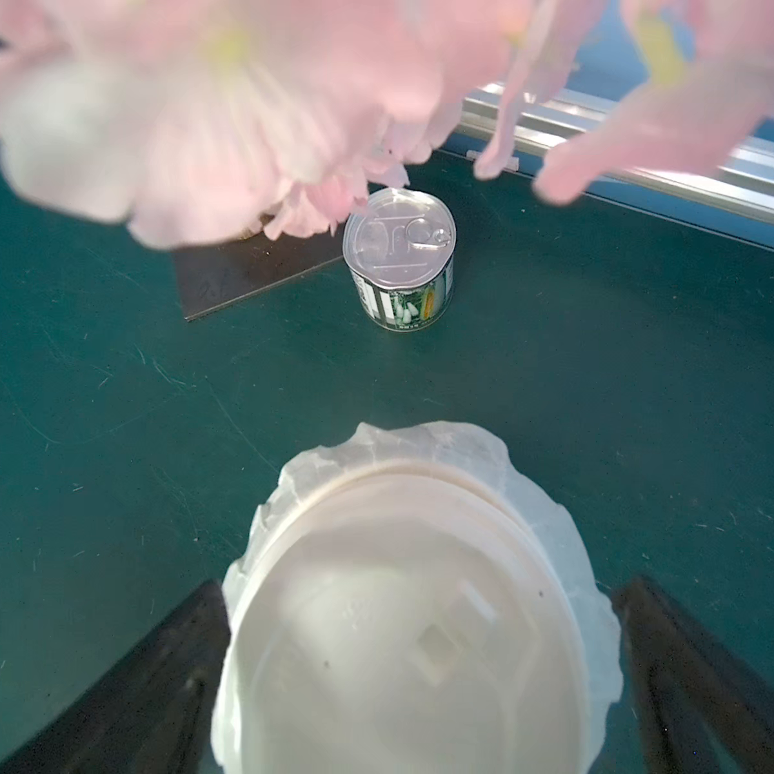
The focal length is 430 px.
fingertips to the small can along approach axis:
0.244 meters.
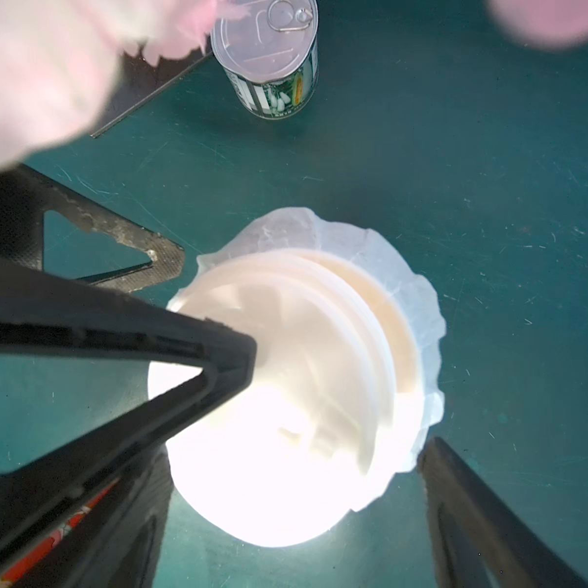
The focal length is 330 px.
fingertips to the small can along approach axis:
0.213 meters.
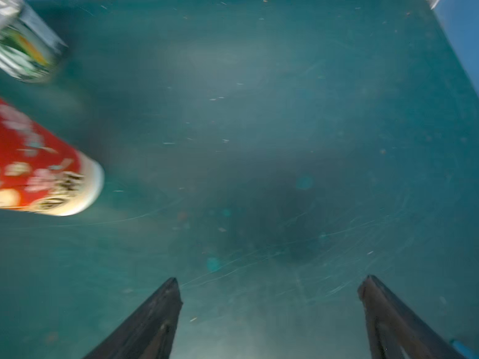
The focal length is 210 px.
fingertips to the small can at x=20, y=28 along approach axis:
0.215 meters.
